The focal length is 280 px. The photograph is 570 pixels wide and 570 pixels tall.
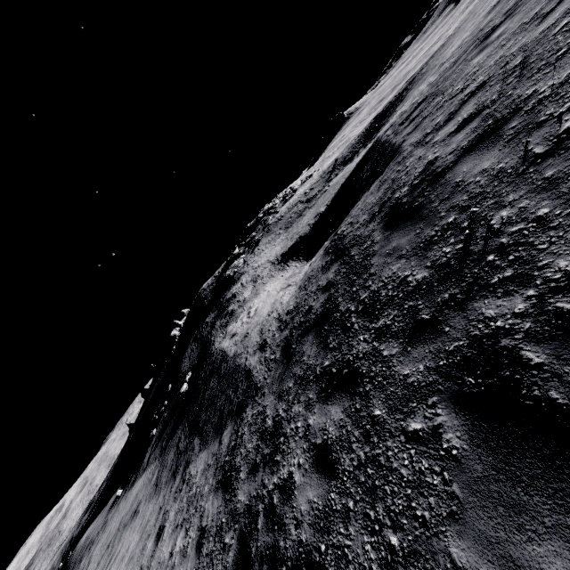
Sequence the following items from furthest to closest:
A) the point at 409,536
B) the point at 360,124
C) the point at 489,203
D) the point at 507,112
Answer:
1. the point at 360,124
2. the point at 507,112
3. the point at 489,203
4. the point at 409,536

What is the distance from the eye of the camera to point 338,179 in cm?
1978

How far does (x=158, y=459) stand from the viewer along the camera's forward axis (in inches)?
679

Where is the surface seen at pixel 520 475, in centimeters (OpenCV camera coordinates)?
(143, 116, 173)

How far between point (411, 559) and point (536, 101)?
500 cm

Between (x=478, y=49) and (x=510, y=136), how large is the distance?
220 inches

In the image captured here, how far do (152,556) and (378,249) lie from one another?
969 centimetres

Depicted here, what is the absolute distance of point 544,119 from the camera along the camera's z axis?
3164mm

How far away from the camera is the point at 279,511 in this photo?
3795mm

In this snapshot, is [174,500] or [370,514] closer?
[370,514]

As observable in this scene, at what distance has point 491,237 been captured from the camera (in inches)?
116

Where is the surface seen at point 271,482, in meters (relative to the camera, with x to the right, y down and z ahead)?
(-0.21, 3.05, 4.41)

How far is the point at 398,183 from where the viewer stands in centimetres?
635

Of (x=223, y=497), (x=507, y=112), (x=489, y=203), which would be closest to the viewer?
(x=489, y=203)

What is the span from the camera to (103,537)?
56.8 ft

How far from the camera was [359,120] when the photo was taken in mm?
42406

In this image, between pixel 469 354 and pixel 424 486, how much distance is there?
1.13 metres

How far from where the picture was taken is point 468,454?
6.75ft

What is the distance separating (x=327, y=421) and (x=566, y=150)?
13.0ft

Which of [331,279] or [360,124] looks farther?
[360,124]

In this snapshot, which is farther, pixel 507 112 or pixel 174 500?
pixel 174 500

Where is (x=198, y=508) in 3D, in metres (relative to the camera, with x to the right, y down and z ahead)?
(-2.08, 5.33, 6.81)

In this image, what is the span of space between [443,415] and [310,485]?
6.67 ft
